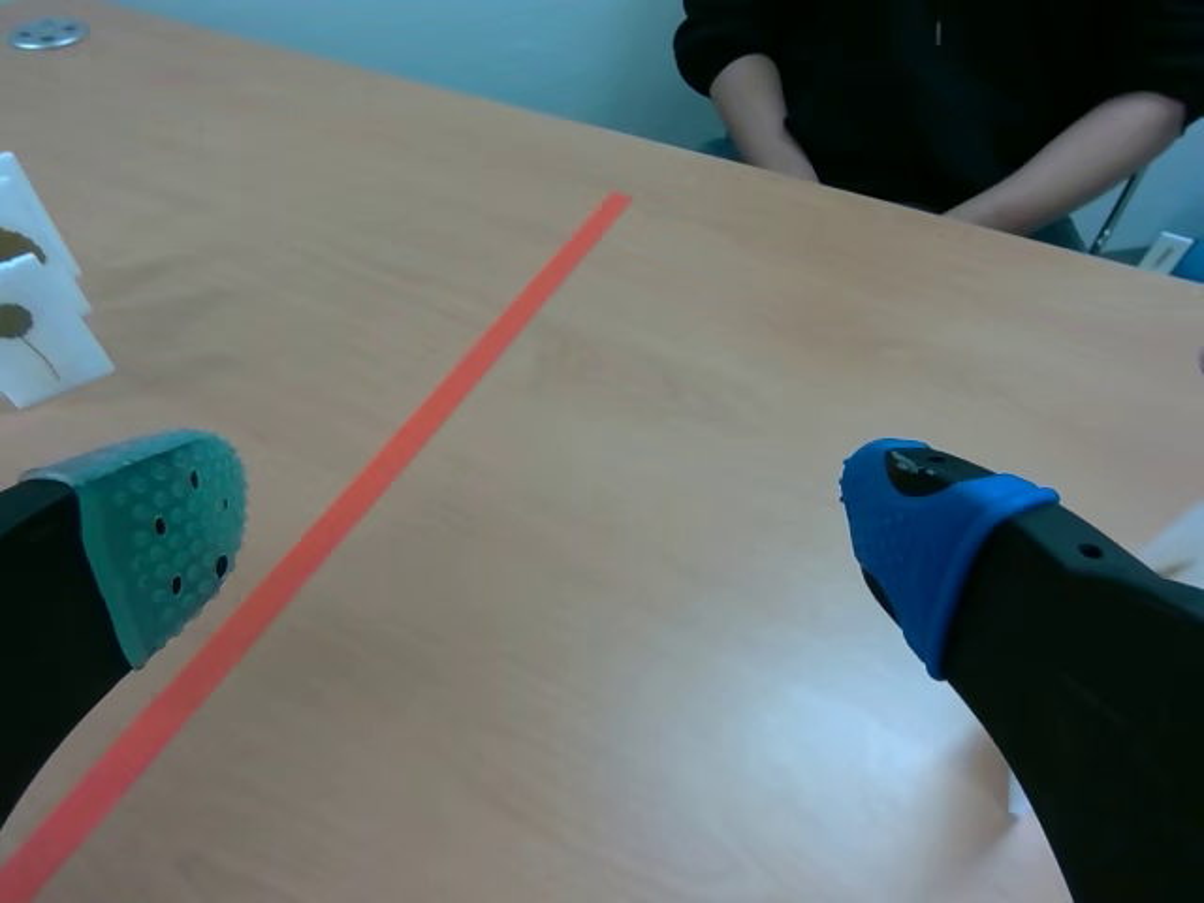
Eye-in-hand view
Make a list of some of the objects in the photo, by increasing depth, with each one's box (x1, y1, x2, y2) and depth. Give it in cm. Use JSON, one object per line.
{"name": "red tape strip", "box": [0, 194, 630, 903], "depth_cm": 30.0}
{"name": "white object", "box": [1008, 771, 1033, 816], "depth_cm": 30.9}
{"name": "white card", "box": [0, 254, 113, 408], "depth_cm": 43.4}
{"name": "white object", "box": [1138, 231, 1195, 275], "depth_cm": 120.1}

